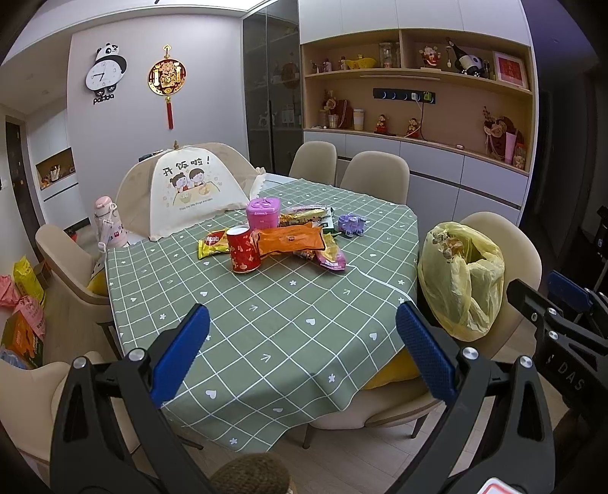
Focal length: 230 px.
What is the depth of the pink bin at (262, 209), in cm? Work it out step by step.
Actual size ≈ 8.0 cm
Edge pixels: (246, 213), (279, 213)
Apparent size = 279 - 246 = 33 px
Depth = focal length · actual size / apparent size = 230 · 8.0 / 33 = 55.8 cm
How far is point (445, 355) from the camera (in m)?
0.069
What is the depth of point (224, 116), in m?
2.072
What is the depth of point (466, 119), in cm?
110.1
